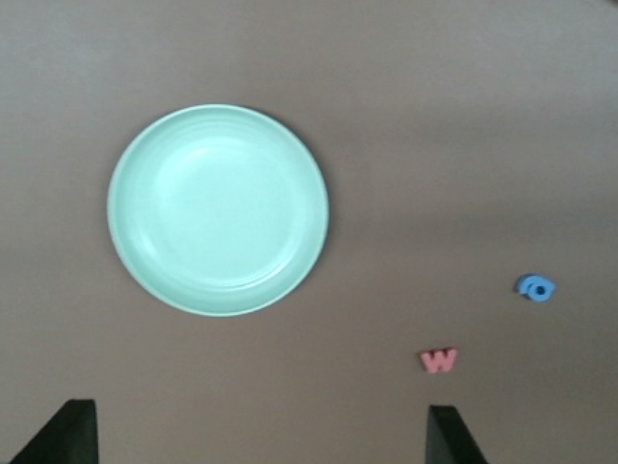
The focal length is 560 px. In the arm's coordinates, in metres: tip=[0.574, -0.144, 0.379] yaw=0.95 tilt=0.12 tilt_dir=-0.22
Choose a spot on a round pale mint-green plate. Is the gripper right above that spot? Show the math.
Round pale mint-green plate: pixel (218, 207)
Going straight down, the gripper lands at: (268, 206)
Gap right in the image: about -0.047 m
Gap up in the image: about 0.001 m
Image right, in the arm's axes = (cos(yaw), sin(yaw)) = (cos(0.95), sin(0.95)) = (0.582, 0.813)
Image up, in the arm's axes = (-sin(yaw), cos(yaw)) = (-0.813, 0.582)
Move = gap right * image right + gap up * image up = -0.047 * (0.582, 0.813) + 0.001 * (-0.813, 0.582) = (-0.028, -0.038) m
New position = tip + move = (0.574, -0.144) + (-0.028, -0.038) = (0.546, -0.182) m
Length of the move = sqrt((-0.028)^2 + (-0.038)^2) = 0.047 m
Lined up (within 0.02 m)? 0.047 >= 0.02, so no
